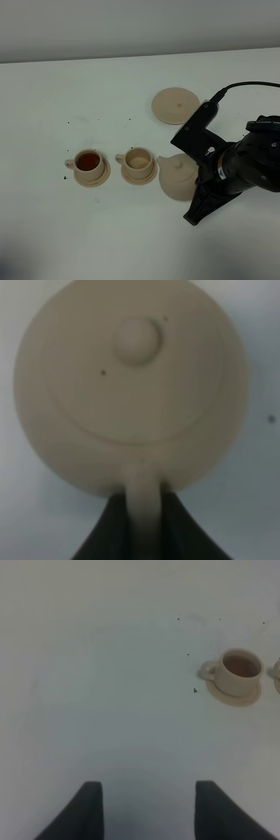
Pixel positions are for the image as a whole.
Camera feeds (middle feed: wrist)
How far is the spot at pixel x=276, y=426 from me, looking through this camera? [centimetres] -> Around 21.9cm
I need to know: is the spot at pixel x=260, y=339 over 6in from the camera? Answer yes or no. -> Yes
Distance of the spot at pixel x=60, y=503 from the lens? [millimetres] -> Around 204mm
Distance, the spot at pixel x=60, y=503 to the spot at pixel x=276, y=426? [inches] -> Around 5.4in
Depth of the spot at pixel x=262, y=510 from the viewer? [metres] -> Around 0.218m
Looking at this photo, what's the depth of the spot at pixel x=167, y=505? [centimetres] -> Around 10.4cm
